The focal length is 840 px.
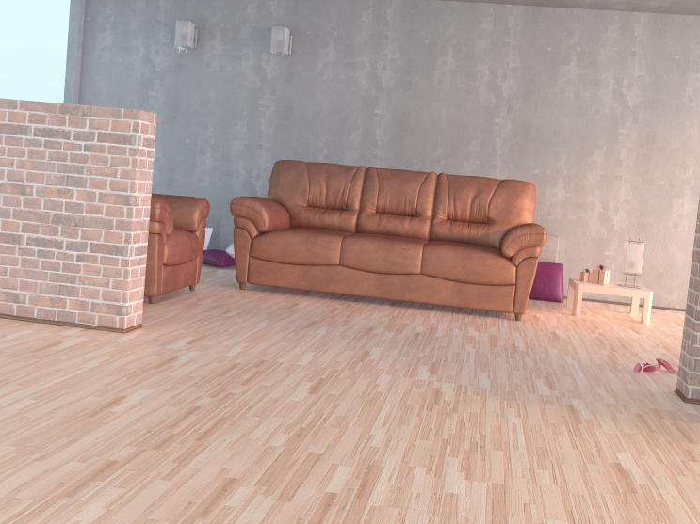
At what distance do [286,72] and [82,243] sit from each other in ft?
12.8

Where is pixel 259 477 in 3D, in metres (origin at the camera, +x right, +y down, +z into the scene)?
(-0.24, 0.57, 2.23)

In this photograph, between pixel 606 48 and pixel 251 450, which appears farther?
pixel 606 48

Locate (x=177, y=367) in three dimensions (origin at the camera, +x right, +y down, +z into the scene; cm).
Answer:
(-70, 43, 339)

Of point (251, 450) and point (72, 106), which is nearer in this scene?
point (251, 450)

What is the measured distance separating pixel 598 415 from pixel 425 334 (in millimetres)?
1599

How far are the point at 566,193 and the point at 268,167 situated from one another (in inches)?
104

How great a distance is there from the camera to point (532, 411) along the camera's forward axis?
3193 mm

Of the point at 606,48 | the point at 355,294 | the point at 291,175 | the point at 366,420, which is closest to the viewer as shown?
the point at 366,420

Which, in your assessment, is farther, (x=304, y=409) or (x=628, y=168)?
(x=628, y=168)

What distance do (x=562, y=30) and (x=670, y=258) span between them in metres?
2.14

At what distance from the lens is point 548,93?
7107mm

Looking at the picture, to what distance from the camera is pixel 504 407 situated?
321 centimetres

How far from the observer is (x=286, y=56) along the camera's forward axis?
7387mm

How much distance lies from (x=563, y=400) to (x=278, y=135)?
4.69 meters

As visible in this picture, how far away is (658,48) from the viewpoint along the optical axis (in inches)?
273

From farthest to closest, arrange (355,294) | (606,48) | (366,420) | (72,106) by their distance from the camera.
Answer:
(606,48), (355,294), (72,106), (366,420)

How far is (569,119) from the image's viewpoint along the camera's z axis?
7.10 m

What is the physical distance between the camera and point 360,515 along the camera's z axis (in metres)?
2.04

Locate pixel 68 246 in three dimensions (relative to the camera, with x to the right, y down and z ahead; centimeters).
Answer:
(-134, -8, 400)

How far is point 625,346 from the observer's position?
4.93m

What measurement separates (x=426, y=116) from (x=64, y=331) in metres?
4.25

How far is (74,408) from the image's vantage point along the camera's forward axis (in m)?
2.70
